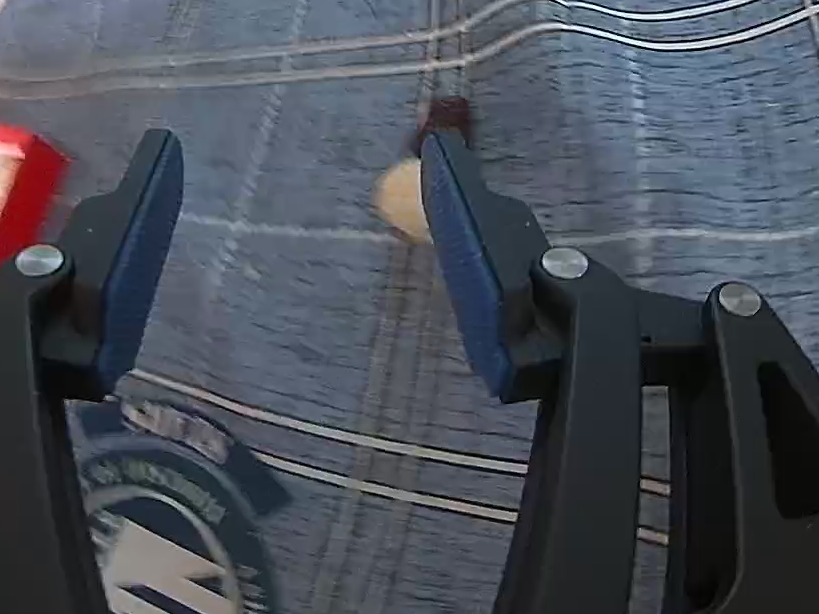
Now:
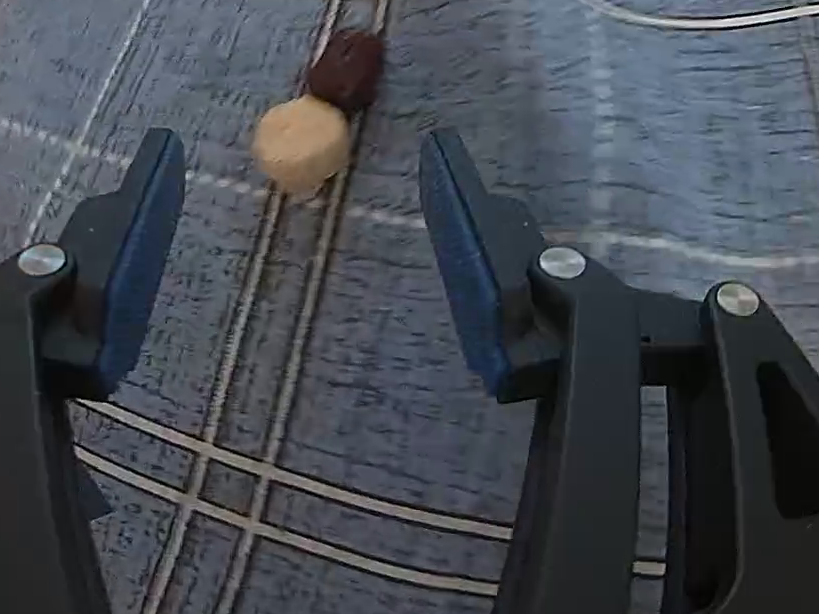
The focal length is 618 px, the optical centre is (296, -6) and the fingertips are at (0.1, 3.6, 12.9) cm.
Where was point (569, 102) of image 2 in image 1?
[616, 131]
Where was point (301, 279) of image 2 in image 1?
[425, 299]
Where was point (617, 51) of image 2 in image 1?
[654, 80]
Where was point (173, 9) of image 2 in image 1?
[297, 101]
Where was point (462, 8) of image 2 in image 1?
[527, 66]
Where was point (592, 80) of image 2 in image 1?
[633, 110]
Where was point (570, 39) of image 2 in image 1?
[613, 78]
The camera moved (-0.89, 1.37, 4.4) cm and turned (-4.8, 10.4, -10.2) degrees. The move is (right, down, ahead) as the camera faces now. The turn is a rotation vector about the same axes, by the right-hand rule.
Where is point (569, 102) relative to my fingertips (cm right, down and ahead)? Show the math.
Match in image 1: (616, 131)
Lens distortion: too large to triangulate
Depth by eye ~ 14.0 cm
Right of the camera ~ 6.7 cm
Down from the camera ~ 2.7 cm
Offset = (right, down, depth) - fingertips = (6.7, 2.7, 14.0) - (0.1, 3.6, 12.9) = (6.6, -0.9, 1.1) cm
Between the fingers? no
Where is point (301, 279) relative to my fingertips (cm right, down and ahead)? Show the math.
Match in image 1: (425, 299)
Lens distortion: too large to triangulate
Depth by eye ~ 13.8 cm
Right of the camera ~ 0.1 cm
Down from the camera ~ 6.9 cm
Offset = (right, down, depth) - fingertips = (0.1, 6.9, 13.8) - (0.1, 3.6, 12.9) = (0.0, 3.3, 0.9) cm
Between the fingers? no
